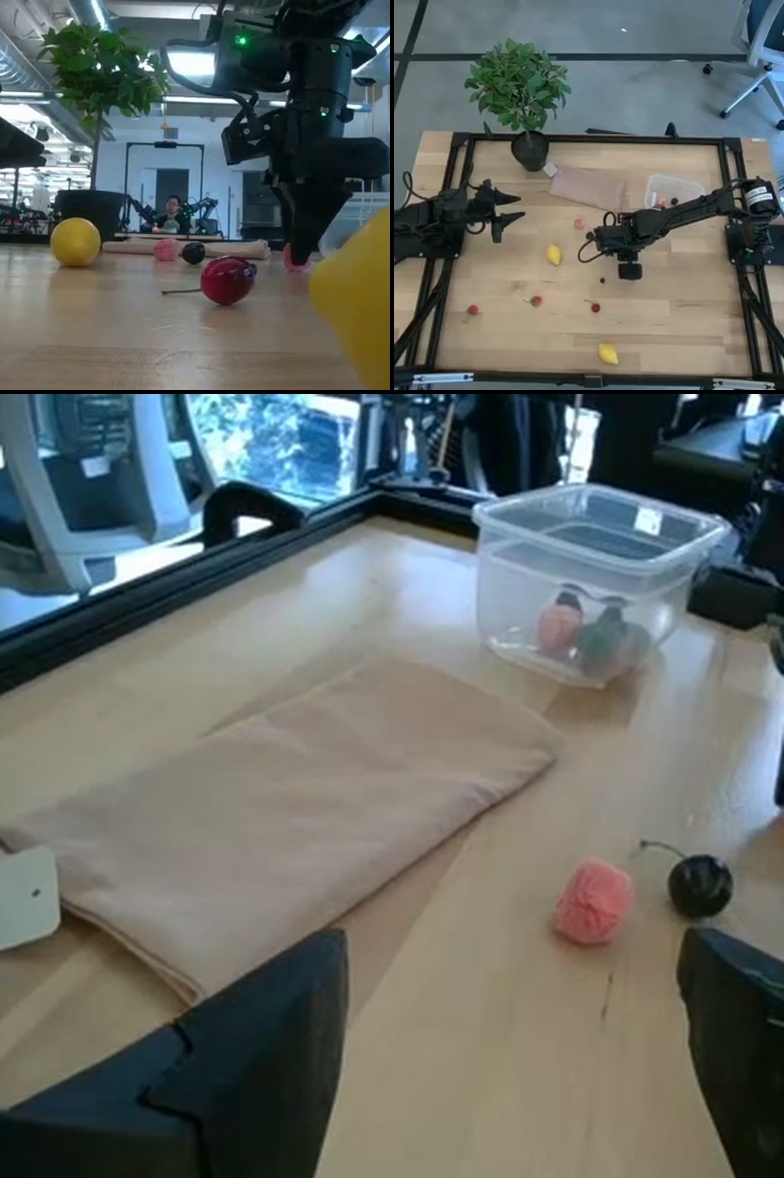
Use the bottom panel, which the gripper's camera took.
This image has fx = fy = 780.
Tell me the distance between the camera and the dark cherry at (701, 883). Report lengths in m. Approximately 0.308 m
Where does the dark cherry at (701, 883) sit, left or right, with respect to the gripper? Right
